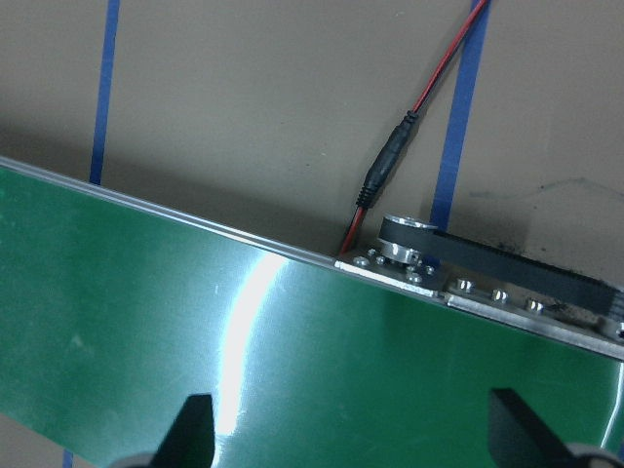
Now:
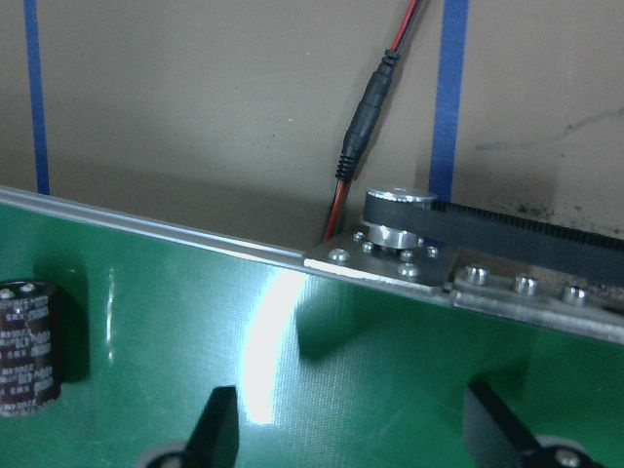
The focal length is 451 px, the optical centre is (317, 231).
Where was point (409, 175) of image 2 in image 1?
[415, 209]
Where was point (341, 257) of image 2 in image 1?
[363, 263]
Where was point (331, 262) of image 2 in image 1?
[356, 266]
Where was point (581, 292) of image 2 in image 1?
[539, 306]
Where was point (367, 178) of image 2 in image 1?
[381, 208]
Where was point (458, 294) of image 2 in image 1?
[451, 297]
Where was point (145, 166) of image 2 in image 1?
[192, 176]
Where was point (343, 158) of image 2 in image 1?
[364, 189]
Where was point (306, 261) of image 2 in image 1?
[337, 263]
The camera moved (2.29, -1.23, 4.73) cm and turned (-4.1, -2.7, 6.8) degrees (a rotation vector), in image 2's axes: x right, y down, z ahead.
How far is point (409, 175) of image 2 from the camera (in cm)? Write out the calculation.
Same point in image 1: (415, 209)
Lens distortion: small
With the camera's turn undone = (415, 209) rotated by (4.1, 2.7, -6.8) degrees = (433, 163)
Shift in x = 433 - 409 = 24 px
Pixels from centre = 433 - 317 = 116 px
Depth = (focal length × move right - pixels from centre × move ahead) / shift = (451 × 2.29 - 116 × 4.73) / 24 = (1032.79 - 548.68) / 24 = 484.11 / 24 = 20.2 cm
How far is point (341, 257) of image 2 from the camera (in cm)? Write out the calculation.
Same point in image 1: (363, 263)
Lens distortion: small
With the camera's turn undone = (363, 263) rotated by (4.1, 2.7, -6.8) degrees = (386, 224)
Shift in x = 386 - 341 = 45 px
Pixels from centre = 386 - 317 = 69 px
Depth = (focal length × move right - pixels from centre × move ahead) / shift = (451 × 2.29 - 69 × 4.73) / 45 = (1032.79 - 326.37) / 45 = 706.42 / 45 = 15.7 cm
